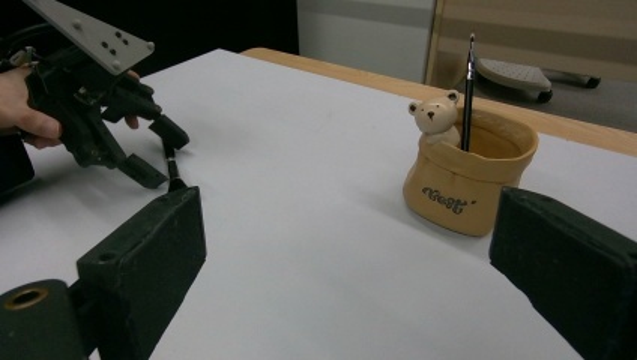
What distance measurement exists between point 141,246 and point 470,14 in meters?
1.489

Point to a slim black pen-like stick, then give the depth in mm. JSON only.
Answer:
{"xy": [469, 90], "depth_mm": 256}

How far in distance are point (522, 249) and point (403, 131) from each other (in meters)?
0.312

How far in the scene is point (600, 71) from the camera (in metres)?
1.093

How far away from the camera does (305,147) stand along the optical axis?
0.365m

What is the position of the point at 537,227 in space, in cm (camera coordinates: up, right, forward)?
(-1.1, 5.2, 7.7)

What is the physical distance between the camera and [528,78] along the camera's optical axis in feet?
5.164

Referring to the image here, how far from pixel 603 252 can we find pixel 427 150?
0.587ft

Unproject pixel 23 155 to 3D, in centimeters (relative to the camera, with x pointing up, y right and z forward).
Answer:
(2.4, -27.6, 30.4)

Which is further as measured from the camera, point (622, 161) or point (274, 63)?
point (274, 63)

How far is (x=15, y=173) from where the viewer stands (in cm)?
30.3

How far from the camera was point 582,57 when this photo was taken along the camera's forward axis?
110.4cm

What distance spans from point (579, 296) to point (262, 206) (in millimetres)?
251

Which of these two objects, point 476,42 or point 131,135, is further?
point 476,42

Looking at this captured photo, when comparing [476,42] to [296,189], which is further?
[476,42]

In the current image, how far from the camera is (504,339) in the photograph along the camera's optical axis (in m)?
0.194

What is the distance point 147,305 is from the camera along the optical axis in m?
0.066

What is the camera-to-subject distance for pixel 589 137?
37.9cm
